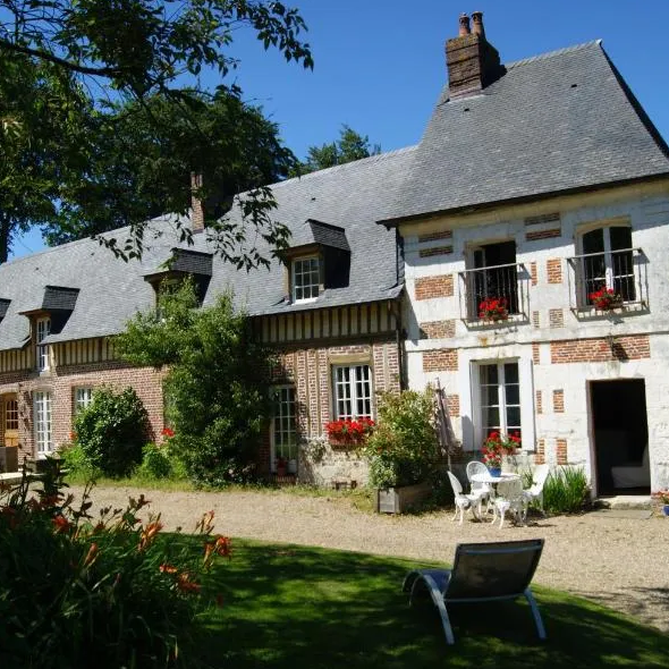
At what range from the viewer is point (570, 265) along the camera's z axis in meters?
11.7

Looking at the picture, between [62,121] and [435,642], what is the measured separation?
6.35m

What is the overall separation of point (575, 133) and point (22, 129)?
9.24m

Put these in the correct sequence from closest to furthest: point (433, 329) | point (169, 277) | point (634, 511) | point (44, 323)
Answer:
point (634, 511)
point (433, 329)
point (169, 277)
point (44, 323)

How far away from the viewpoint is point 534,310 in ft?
39.3

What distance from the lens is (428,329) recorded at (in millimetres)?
12917

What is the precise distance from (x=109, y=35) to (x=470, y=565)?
18.3 ft

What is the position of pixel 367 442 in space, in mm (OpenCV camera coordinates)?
(548, 1774, 12126)

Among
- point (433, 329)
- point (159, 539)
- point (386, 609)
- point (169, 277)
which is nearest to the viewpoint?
point (159, 539)

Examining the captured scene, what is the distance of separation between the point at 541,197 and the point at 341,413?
534 cm

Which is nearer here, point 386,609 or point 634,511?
point 386,609

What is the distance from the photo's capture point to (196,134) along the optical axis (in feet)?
25.4

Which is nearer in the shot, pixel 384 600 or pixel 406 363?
pixel 384 600

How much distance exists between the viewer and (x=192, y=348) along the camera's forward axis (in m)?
14.5

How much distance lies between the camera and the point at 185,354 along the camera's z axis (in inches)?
568

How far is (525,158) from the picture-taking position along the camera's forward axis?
41.7ft

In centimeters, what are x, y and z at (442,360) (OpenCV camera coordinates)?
(186, 44, 1274)

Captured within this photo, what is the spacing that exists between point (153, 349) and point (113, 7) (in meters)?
8.87

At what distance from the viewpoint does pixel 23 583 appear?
352 centimetres

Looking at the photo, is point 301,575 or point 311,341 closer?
point 301,575

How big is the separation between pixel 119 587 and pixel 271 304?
11436 mm

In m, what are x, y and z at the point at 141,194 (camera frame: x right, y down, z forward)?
(-2.66, -1.93, 10.18)

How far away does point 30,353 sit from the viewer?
66.8 ft
